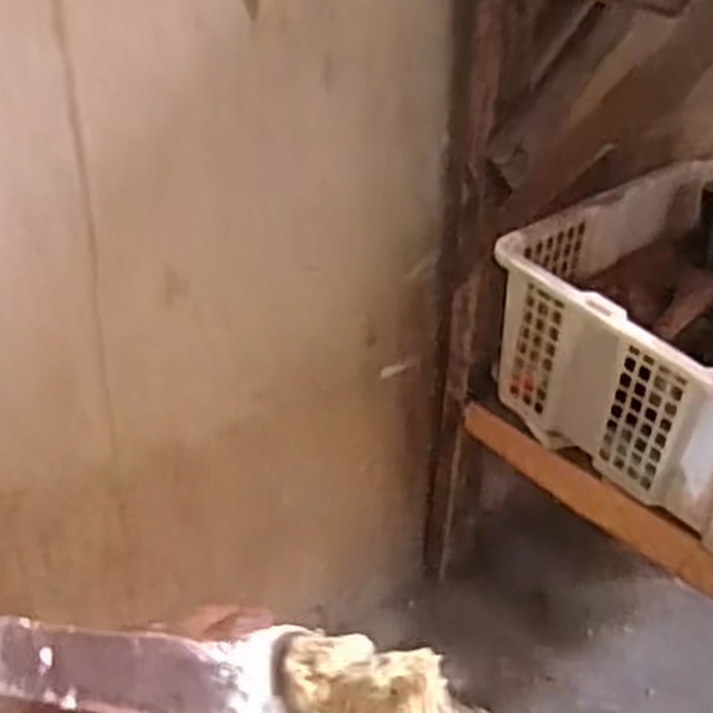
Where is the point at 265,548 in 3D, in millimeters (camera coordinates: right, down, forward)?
(-91, 197, 1001)

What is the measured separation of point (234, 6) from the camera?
30.71 inches

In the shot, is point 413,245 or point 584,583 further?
point 584,583

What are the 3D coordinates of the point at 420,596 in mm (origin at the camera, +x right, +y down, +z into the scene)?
(78, 289, 1160)

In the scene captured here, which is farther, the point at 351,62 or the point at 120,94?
the point at 351,62

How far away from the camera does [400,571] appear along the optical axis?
1.143 metres

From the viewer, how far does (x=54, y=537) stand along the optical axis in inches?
32.96

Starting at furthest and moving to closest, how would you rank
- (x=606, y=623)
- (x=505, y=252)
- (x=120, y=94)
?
1. (x=606, y=623)
2. (x=505, y=252)
3. (x=120, y=94)

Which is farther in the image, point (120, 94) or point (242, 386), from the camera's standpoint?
point (242, 386)

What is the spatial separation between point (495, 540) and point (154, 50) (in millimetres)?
713

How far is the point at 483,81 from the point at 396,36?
0.286 feet

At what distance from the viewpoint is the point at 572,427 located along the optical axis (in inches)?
35.08

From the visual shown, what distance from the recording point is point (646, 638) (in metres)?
1.085

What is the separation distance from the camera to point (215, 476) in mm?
919

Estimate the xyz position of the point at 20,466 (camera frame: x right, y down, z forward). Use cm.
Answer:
(-26.2, 8.9, 79.0)

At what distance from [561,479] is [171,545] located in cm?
37.9

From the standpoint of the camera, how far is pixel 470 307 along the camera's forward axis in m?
1.000

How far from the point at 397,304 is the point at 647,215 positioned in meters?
0.265

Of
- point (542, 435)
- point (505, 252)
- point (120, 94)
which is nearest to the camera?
point (120, 94)

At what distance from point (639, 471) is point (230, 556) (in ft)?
1.325

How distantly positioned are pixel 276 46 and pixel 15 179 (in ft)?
0.771

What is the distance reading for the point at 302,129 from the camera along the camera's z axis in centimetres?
86.0

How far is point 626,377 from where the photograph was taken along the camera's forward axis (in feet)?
2.643
